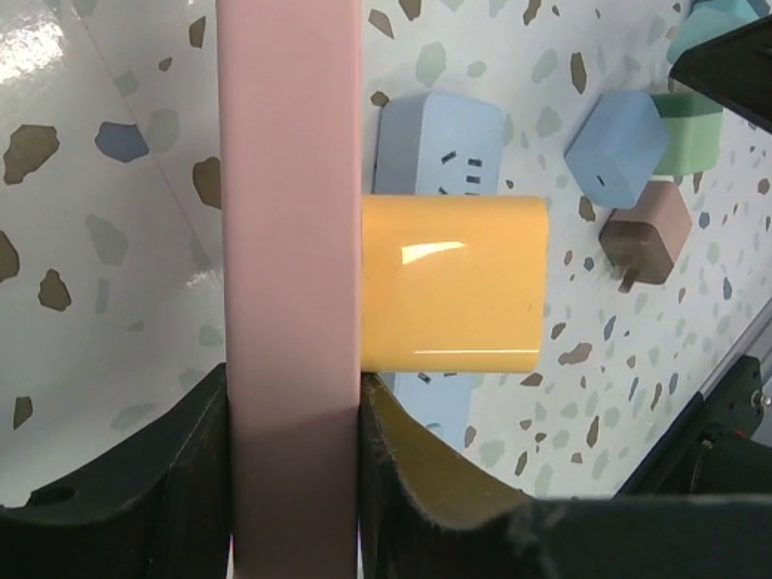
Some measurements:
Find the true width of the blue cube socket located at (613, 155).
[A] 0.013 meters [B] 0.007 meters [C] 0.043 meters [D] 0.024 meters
C
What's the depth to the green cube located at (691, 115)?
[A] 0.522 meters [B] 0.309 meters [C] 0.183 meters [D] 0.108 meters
B
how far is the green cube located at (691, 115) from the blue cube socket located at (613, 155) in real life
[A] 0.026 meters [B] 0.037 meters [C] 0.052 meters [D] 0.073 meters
D
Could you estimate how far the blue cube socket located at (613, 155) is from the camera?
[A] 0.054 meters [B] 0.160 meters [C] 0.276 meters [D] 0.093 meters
C
